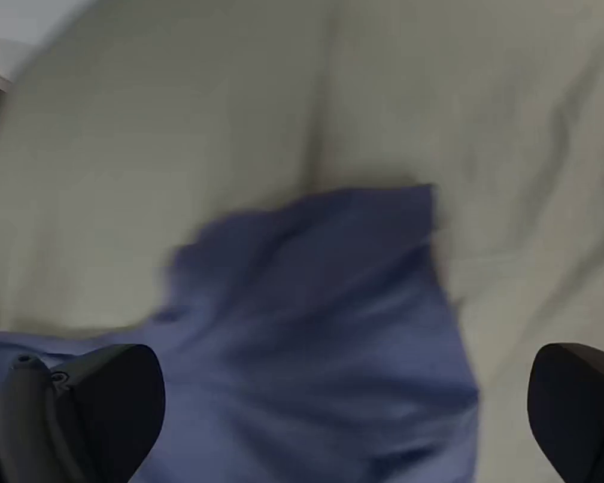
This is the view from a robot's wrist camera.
From where this photo was taken, how far away is the spot at pixel (191, 422)?
A) 54 mm B) 106 mm C) 208 mm D) 408 mm
Answer: C)
Where along the depth axis is the spot at pixel (245, 21), counting from the camera?
A) 137 mm B) 64 mm C) 30 mm D) 296 mm
Answer: D)
What is the depth value of the spot at pixel (563, 130)?
A) 297 mm B) 87 mm C) 47 mm D) 160 mm
Answer: D)
distance camera the spot at pixel (464, 436)
A) 152 mm B) 73 mm C) 35 mm
Answer: A)
